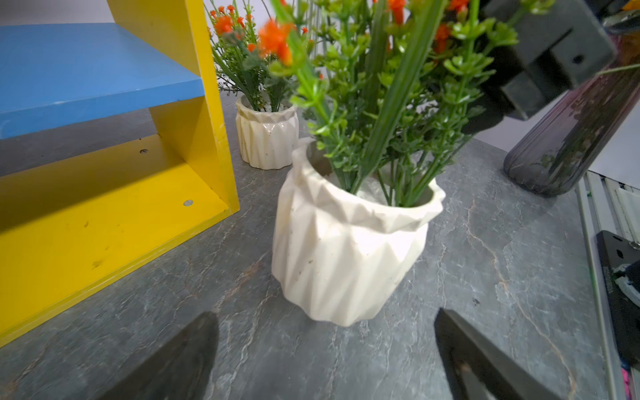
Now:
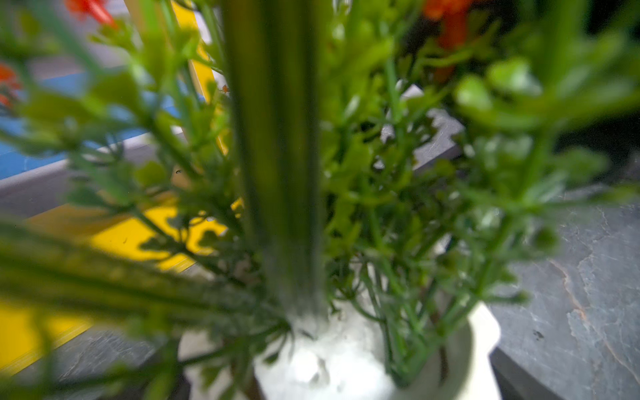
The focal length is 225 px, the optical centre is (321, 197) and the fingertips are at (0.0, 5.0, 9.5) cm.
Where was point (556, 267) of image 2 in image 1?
[488, 251]
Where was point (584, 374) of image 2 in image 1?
[504, 327]
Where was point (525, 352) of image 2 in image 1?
[466, 314]
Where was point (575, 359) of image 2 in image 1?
[499, 317]
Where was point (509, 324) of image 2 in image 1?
[456, 294]
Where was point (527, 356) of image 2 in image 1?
[468, 317]
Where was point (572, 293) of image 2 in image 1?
[498, 270]
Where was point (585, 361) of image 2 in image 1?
[505, 318]
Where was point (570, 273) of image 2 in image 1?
[497, 255]
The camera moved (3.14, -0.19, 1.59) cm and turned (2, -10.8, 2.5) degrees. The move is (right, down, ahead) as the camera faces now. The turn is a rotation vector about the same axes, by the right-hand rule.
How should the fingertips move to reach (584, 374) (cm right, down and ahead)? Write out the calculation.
Match in image 1: (504, 327)
Lens distortion: small, but non-square pixels can throw off triangulation
Estimated depth ≈ 15.7 cm
Right of the camera ≈ 18.5 cm
Down from the camera ≈ 11.7 cm
From the fingertips = (right, down, depth) - fingertips = (18.5, 11.7, 15.7) - (0.0, 5.0, 9.5) = (18.5, 6.7, 6.2) cm
Would the fingertips close on that exact spot? no
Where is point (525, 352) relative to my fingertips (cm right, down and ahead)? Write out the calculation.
Match in image 1: (466, 314)
Lens distortion: small
With the camera's turn undone = (466, 314) rotated by (-2, 10.8, -2.5) degrees = (546, 336)
Disparity in x = 546 - 525 = 21 px
Pixels from centre = 546 - 321 = 225 px
Depth = (focal length × move right - pixels from centre × move ahead) / disparity = (225 × 3.14 - 225 × 1.59) / 21 = (706.5 - 357.75) / 21 = 348.75 / 21 = 16.6 cm
Right of the camera ≈ 15.1 cm
Down from the camera ≈ 10.8 cm
From the fingertips = (right, down, depth) - fingertips = (15.1, 10.8, 16.6) - (0.0, 5.0, 9.5) = (15.1, 5.8, 7.1) cm
Would the fingertips close on that exact spot? no
